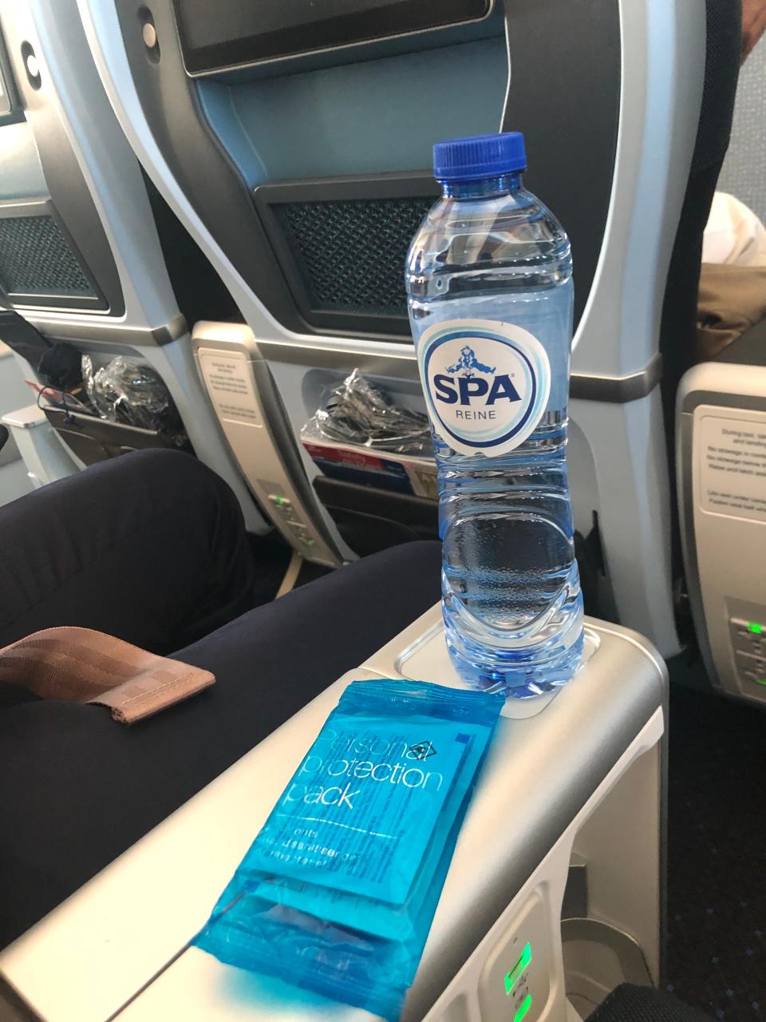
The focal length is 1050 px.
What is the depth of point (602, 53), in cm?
39.3
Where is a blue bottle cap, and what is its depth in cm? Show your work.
Position in the image: (479, 156)
Edges: (433, 164), (524, 150)
Span in pixels = √((524 − 433)² + (164 − 150)²) = 92 px
Real span ≈ 2.9 cm
Distance = focal length × real span ÷ span in pixels = 1050 × 2.9 ÷ 92 = 33.1 cm
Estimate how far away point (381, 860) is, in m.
0.318
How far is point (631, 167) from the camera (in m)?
0.404
